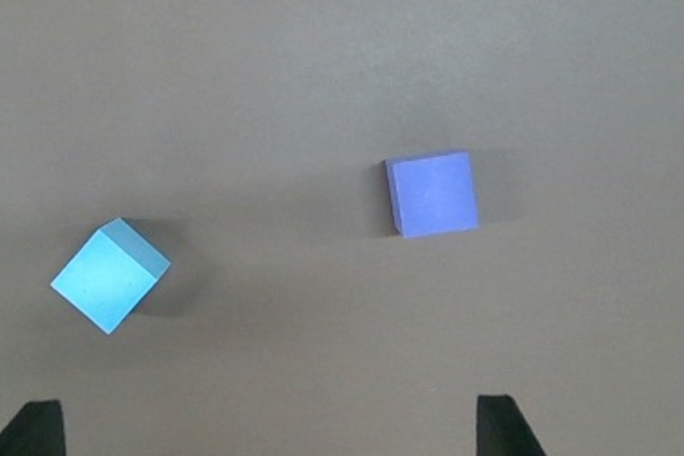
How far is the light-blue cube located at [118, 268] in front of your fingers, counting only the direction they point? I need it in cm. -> Estimated 37.5 centimeters.
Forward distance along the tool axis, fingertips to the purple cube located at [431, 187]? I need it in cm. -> Close to 37.5 centimeters.
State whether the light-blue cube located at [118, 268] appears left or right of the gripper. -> From what I can see, left.
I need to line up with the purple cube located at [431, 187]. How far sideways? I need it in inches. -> 4.0 inches to the right.
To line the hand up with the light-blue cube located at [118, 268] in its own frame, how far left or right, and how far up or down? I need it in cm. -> It's 14.0 centimeters to the left and 7.2 centimeters down.
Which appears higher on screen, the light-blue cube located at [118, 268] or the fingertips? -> The light-blue cube located at [118, 268] is higher in the picture.
